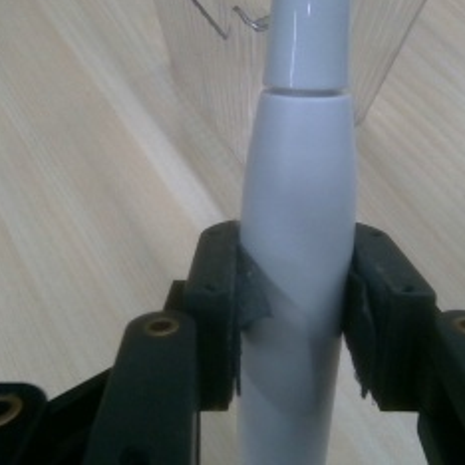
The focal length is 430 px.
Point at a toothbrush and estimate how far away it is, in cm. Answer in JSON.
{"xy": [299, 201], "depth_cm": 8.2}
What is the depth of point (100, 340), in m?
0.201
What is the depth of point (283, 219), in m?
0.083
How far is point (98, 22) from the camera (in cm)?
27.5
